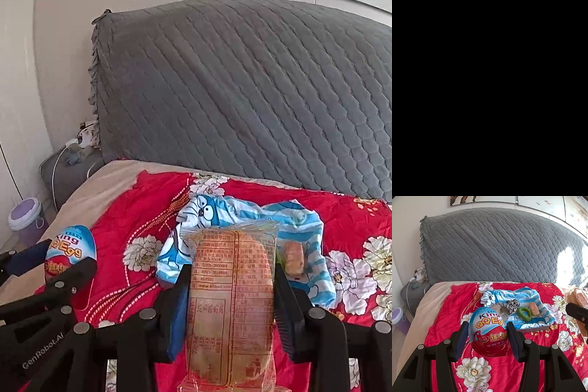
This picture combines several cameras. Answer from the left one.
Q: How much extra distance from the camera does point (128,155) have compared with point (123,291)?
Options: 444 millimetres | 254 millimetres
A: 444 millimetres
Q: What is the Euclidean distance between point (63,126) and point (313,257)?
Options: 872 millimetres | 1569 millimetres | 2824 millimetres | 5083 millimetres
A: 1569 millimetres
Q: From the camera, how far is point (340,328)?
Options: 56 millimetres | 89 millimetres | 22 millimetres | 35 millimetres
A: 56 millimetres
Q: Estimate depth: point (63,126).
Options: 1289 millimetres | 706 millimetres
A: 1289 millimetres
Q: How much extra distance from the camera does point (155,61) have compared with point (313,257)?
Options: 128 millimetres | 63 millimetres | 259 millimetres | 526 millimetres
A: 259 millimetres
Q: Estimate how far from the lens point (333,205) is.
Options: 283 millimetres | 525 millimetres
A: 525 millimetres
